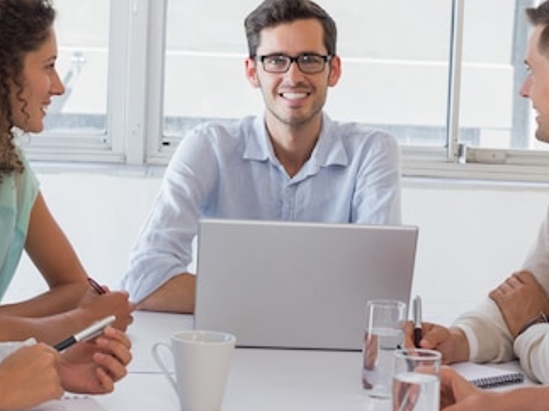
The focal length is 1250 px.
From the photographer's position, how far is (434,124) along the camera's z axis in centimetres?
407

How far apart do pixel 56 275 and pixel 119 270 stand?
44.2 inches

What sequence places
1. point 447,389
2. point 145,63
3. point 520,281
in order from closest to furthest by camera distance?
point 447,389
point 520,281
point 145,63

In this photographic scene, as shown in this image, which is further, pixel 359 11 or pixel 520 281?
pixel 359 11

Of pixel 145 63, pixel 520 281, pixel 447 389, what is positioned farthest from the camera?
pixel 145 63

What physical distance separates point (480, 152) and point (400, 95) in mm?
324

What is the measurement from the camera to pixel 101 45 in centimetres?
393

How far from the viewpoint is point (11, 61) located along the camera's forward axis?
97.2 inches

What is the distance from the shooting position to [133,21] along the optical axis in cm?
388

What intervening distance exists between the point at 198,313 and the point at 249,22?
4.37ft

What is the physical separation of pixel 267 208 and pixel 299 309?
104cm

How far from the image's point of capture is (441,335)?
6.86 ft

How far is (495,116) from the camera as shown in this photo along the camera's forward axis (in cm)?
408

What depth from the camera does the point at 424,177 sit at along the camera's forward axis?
4055 mm

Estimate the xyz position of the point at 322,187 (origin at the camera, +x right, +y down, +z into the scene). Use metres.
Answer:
(0.12, -0.04, 3.16)

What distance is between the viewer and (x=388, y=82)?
13.2 ft

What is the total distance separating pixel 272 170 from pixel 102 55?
1.01 meters

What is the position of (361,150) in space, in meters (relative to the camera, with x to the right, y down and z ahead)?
(0.22, -0.14, 3.14)

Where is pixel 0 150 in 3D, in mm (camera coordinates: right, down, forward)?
(-538, -109, 2476)

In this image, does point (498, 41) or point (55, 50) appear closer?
point (55, 50)

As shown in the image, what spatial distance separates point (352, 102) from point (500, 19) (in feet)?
1.80

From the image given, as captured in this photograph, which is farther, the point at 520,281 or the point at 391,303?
the point at 520,281

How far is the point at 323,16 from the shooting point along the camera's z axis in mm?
3235
